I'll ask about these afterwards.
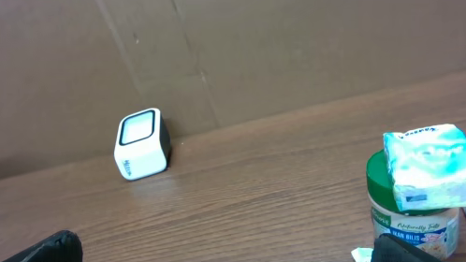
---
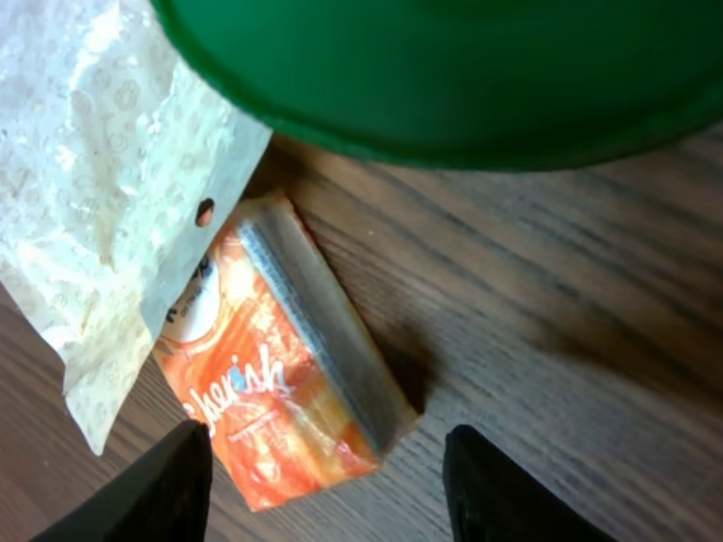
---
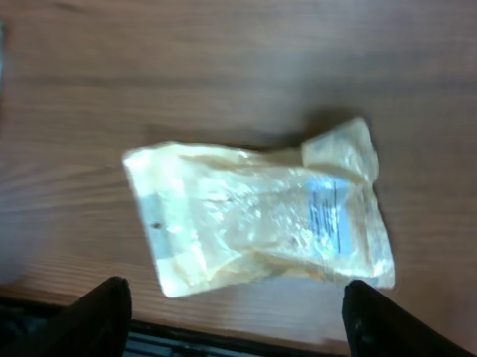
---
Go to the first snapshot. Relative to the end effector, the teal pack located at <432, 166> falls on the right.
